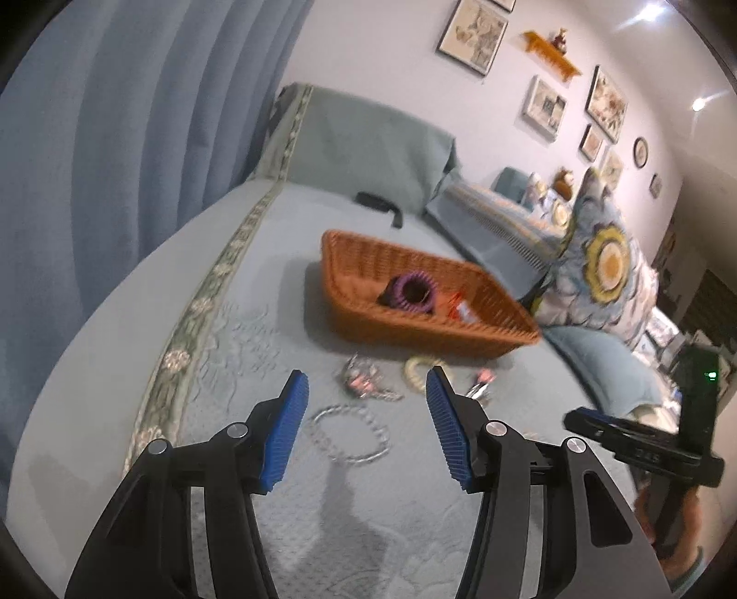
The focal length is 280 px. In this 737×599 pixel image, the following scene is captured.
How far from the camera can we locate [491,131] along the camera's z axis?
1.231 m

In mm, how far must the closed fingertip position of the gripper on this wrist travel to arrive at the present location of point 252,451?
71

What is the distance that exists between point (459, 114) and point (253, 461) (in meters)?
1.589

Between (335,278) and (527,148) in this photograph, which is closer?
(335,278)

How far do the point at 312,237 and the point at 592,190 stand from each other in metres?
0.624

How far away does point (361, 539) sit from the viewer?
0.137 meters

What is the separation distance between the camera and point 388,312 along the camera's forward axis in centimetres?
26.1

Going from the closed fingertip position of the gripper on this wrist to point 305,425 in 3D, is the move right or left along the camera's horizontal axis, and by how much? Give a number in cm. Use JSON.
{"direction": "left", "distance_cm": 4.9}

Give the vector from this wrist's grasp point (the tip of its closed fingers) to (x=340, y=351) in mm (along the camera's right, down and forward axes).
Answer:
(-28, 14, 159)

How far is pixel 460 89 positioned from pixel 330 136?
29.69 inches

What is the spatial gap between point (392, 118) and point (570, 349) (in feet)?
3.629

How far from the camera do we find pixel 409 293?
340mm

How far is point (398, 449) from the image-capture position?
0.211 metres

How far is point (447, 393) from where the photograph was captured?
0.094m

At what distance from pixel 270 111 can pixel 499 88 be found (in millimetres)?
1196

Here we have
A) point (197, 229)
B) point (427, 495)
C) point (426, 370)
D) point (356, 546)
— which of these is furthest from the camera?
point (197, 229)

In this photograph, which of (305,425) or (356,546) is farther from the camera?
(305,425)

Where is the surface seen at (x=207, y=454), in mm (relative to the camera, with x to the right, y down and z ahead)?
(-47, 43, 64)

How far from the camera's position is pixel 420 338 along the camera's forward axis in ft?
0.989

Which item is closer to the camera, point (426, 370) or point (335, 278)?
point (335, 278)

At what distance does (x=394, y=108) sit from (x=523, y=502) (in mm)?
1463

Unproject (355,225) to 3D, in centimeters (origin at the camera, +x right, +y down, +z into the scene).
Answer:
(-3.3, -20.7, 72.0)

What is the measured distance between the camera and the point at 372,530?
14.5 centimetres

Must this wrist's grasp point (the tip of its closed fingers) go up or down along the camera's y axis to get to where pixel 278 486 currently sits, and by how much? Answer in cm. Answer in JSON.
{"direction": "down", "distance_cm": 8.6}

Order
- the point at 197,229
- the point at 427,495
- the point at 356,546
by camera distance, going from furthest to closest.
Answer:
the point at 197,229 > the point at 427,495 > the point at 356,546

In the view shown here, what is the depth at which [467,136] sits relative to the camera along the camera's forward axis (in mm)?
1239

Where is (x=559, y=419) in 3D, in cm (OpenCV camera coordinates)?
(26.0, 15.5, 29.8)
